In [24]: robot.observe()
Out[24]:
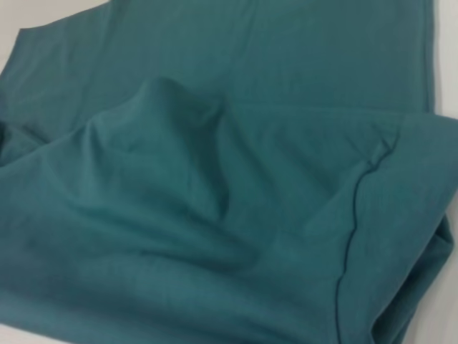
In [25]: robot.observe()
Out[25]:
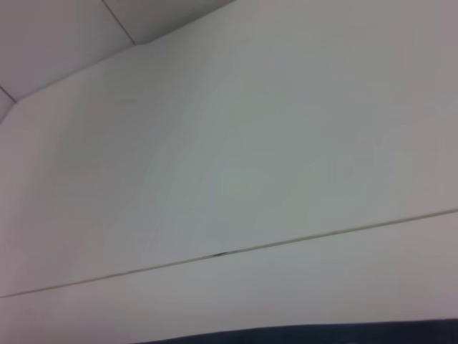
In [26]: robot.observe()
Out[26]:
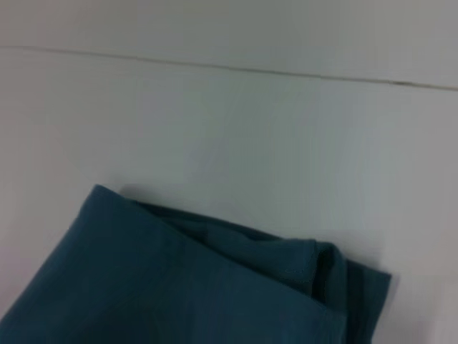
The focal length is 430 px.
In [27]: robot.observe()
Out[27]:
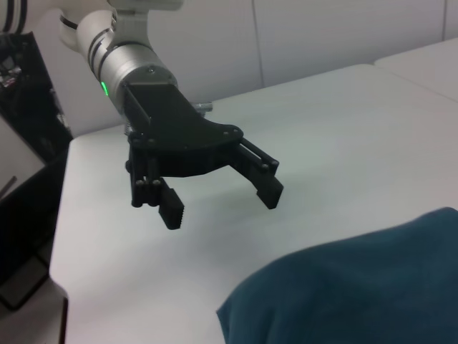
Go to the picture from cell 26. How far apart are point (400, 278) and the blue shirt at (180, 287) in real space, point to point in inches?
approx. 6.2 inches
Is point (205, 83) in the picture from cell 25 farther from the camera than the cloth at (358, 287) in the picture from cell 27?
yes
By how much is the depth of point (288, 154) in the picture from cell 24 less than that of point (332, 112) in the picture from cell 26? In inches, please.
2.1 inches
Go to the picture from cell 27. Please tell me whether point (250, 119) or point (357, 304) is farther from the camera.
point (250, 119)
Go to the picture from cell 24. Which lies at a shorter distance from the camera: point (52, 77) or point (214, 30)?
point (214, 30)
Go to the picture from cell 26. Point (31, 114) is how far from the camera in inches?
approx. 20.6 inches
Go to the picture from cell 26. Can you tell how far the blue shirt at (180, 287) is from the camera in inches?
approx. 13.0 inches
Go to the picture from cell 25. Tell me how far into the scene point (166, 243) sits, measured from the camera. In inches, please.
approx. 18.5 inches
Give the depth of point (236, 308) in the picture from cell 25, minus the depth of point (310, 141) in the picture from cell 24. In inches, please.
2.1 inches
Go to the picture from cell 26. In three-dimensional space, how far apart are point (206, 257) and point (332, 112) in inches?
approx. 6.3 inches
